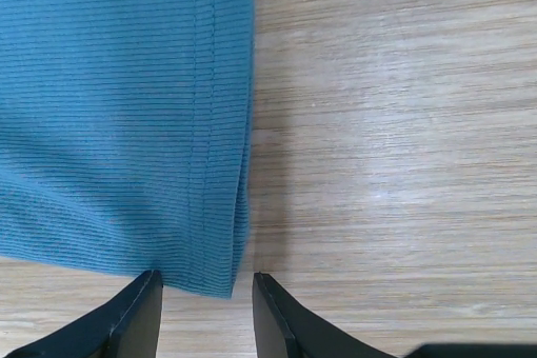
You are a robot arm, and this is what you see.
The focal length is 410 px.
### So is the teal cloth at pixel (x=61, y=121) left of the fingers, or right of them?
Left

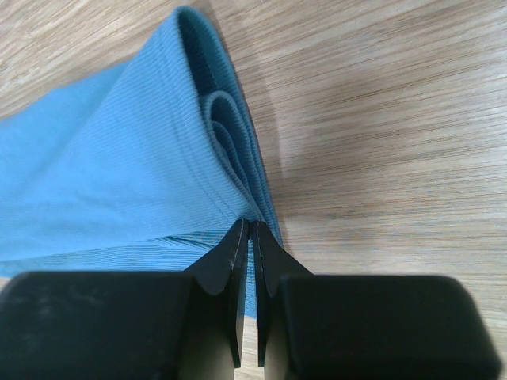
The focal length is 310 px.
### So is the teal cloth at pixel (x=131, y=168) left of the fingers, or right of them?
Left

